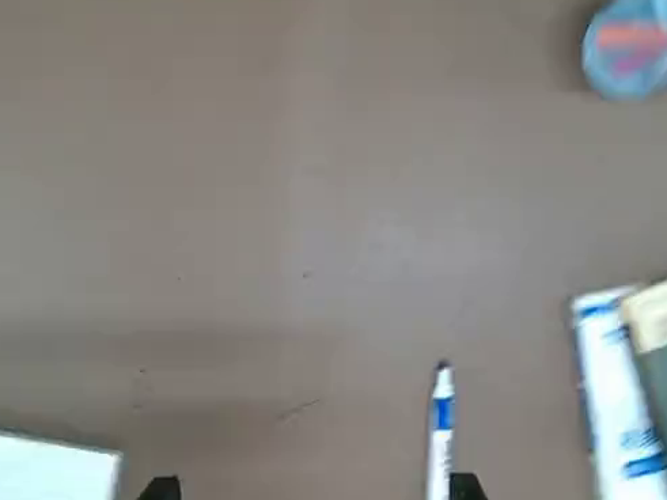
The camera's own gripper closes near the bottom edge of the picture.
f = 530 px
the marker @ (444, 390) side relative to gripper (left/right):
right
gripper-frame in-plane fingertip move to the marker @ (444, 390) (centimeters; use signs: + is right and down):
(9.0, 5.8)
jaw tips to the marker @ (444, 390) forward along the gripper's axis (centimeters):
29.1
